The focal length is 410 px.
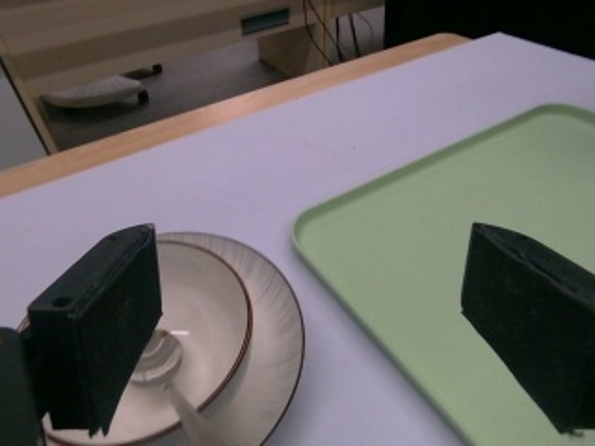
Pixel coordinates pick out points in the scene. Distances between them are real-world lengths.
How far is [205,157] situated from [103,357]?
0.374 m

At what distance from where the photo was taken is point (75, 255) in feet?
1.058

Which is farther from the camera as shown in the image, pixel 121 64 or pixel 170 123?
pixel 121 64

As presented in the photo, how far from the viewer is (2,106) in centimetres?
113.2

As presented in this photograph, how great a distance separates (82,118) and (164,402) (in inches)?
68.75

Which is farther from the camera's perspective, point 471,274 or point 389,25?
point 389,25

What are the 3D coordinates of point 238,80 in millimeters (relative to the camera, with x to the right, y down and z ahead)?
(-276, -665, 1869)

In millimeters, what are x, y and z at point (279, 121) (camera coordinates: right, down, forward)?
(-22, -120, 478)

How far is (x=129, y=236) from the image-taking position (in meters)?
0.087

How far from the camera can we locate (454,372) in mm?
250

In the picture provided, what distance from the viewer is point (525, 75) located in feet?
1.827

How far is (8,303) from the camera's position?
0.286 metres

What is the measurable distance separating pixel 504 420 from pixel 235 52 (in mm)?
2193

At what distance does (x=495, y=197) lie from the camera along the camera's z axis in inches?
14.55

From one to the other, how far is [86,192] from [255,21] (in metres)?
1.300

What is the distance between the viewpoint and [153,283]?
0.091 meters

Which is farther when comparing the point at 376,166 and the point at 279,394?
the point at 376,166

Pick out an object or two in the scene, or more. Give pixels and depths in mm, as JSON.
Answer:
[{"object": "spoon", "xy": [158, 359], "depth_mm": 228}]
